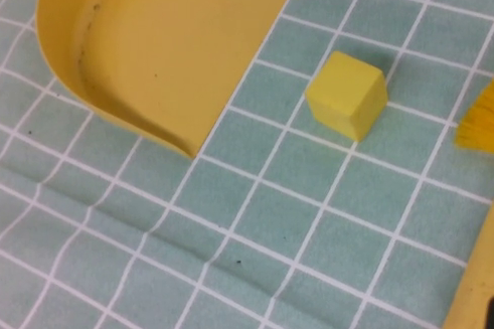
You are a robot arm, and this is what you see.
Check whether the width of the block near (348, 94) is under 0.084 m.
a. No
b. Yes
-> b
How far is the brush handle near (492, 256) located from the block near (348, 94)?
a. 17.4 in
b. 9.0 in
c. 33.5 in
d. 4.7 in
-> d
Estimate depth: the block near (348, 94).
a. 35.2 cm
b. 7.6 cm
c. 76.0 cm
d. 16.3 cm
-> a
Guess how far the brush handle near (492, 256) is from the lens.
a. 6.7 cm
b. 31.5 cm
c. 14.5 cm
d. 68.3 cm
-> b
